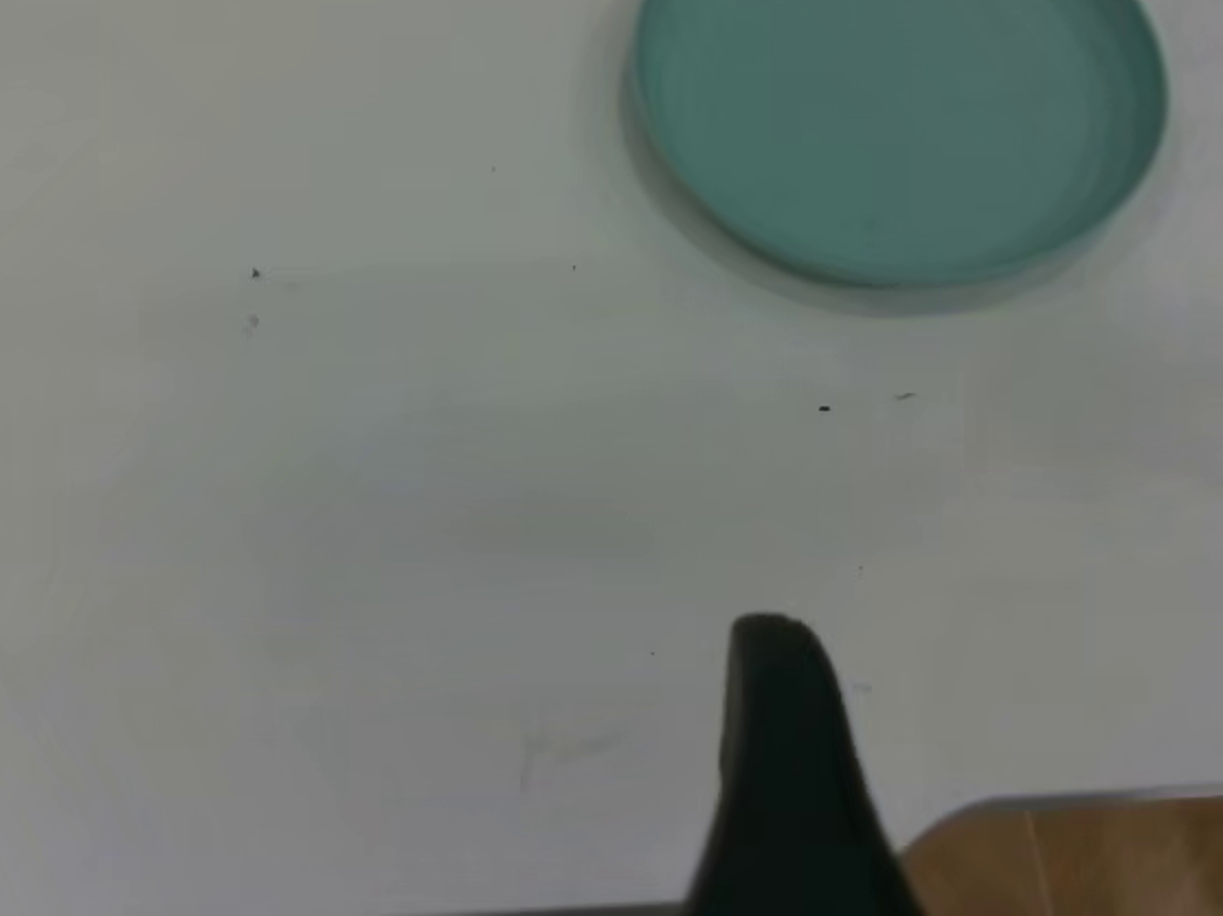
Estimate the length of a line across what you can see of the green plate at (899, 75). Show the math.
Real span ≈ 20.2 cm
Edges: (633, 77), (1164, 77)
Span in the image = 1164 - 633 = 531 px
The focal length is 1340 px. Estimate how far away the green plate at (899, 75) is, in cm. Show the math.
Distance = focal length · real span / span in the image = 1340 · 20.2 / 531 = 51.0 cm
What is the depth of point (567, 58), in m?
0.539
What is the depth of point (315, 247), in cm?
50.2
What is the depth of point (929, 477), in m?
0.458
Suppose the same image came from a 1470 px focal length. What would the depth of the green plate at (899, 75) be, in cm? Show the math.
Distance = focal length · real span / span in the image = 1470 · 20.2 / 531 = 55.9 cm
